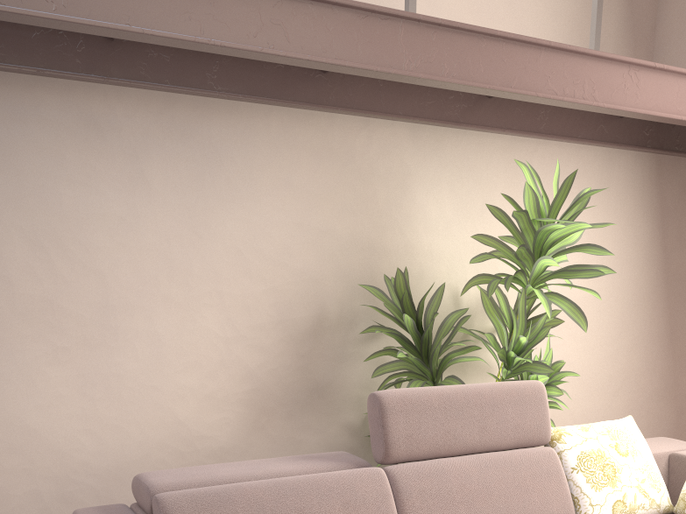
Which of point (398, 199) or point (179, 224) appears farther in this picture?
point (398, 199)

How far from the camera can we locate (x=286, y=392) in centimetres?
357

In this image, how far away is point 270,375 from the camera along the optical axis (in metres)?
3.53

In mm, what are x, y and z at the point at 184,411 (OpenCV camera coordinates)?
(-676, 648, 3352)

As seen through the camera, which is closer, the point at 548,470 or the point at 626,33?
the point at 548,470

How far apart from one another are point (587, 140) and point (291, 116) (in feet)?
5.38

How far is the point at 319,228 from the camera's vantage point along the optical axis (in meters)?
3.66

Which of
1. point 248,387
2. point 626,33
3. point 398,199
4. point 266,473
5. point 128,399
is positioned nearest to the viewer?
point 266,473

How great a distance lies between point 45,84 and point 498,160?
2.07 m

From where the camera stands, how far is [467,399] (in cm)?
291

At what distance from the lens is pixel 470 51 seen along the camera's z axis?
3164mm

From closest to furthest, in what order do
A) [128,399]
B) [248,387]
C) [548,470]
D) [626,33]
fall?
[548,470], [128,399], [248,387], [626,33]

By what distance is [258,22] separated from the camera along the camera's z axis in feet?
9.14

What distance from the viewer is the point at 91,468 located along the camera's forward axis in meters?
3.17

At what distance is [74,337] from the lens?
3.16m

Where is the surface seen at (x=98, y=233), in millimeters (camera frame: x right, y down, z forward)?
(-941, -79, 3225)

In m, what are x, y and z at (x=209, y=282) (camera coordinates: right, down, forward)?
(-0.56, 0.11, 3.42)

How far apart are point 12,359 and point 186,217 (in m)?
0.88

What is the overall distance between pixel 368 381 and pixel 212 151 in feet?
4.00

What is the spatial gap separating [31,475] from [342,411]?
4.53 feet

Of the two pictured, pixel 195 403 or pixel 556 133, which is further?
pixel 556 133

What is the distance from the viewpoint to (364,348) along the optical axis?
12.3 ft

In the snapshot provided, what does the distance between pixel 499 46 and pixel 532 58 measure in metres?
0.16
